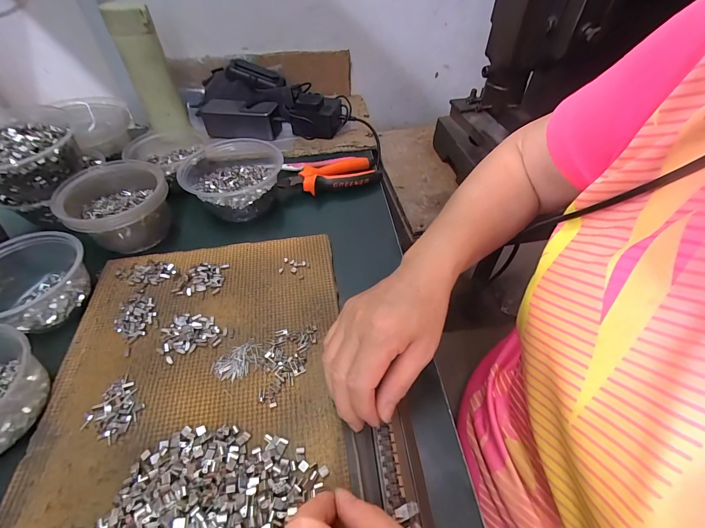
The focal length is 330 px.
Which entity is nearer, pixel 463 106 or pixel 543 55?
pixel 543 55

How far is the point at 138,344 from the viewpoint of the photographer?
32.8 centimetres

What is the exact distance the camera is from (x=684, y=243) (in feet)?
0.536

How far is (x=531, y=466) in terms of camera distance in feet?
0.848

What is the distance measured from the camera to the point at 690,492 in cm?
14.1

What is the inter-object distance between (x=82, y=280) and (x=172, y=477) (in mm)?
249

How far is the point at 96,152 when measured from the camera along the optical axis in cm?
47.2

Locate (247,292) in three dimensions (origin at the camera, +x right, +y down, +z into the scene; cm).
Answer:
(-11.6, 3.2, 36.5)

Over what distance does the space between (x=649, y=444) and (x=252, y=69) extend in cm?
70.7

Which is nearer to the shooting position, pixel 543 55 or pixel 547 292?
pixel 547 292

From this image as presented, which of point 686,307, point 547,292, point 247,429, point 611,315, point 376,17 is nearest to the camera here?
point 686,307

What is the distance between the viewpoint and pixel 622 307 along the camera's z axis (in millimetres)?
185

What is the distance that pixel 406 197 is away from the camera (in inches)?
20.25

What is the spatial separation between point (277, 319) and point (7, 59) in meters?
0.769

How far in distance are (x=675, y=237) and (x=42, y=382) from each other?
0.473 metres

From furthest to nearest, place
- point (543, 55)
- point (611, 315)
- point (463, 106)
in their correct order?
point (463, 106) > point (543, 55) > point (611, 315)

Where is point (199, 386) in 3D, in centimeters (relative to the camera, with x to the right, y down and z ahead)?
(-13.8, 11.0, 29.7)

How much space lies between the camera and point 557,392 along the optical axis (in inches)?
8.24

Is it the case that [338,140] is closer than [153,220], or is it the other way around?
[153,220]

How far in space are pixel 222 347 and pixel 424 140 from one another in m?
0.511

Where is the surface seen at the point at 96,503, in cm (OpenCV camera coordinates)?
(-18.8, 17.7, 24.4)

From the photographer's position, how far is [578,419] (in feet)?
0.627

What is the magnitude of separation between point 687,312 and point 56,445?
1.426ft
